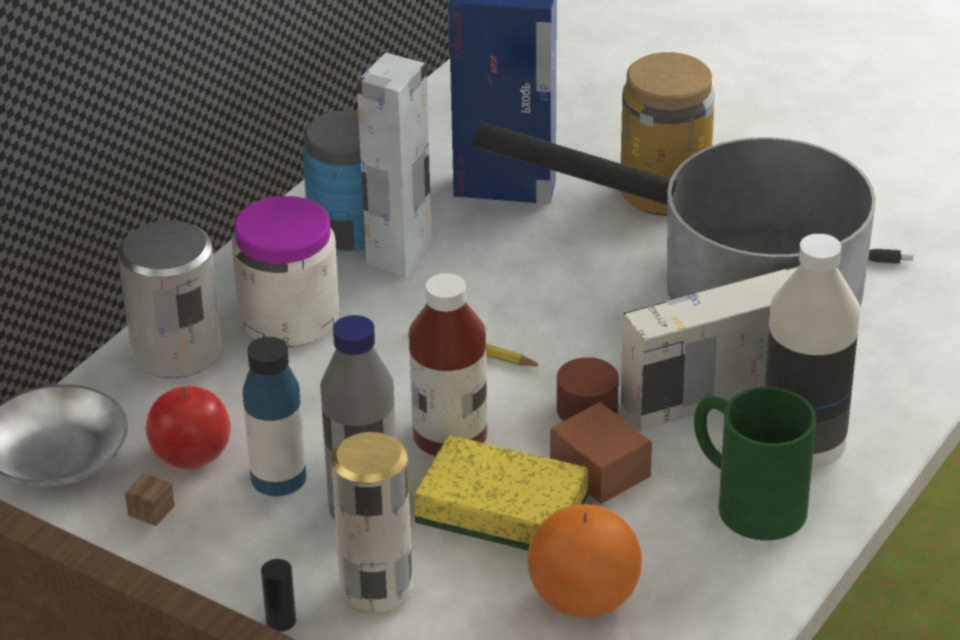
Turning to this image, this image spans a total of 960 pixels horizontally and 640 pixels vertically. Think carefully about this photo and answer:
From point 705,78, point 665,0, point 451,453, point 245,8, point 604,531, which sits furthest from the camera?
point 665,0

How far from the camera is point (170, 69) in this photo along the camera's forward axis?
217.9 centimetres

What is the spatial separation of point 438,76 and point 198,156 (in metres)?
0.249

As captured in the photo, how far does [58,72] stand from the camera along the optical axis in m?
2.045

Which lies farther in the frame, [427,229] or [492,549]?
[427,229]

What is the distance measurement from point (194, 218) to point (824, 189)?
1.940 ft

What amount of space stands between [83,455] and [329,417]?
0.236m

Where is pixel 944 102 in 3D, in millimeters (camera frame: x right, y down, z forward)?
(433, -203, 2300)

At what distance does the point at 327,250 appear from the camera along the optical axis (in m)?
1.992

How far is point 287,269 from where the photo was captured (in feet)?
6.473

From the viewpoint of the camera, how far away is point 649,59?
6.994 ft

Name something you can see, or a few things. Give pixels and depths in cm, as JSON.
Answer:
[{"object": "can", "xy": [372, 522], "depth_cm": 172.3}, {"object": "block", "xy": [149, 499], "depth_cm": 184.5}]

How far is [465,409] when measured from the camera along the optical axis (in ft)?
6.199

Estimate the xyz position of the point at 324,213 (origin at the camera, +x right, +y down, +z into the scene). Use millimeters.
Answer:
(-126, -86, 2001)

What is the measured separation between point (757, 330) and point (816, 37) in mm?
560

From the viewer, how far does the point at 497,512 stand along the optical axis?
182.3 centimetres

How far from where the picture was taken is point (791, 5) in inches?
96.09

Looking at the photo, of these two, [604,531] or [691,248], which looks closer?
[604,531]
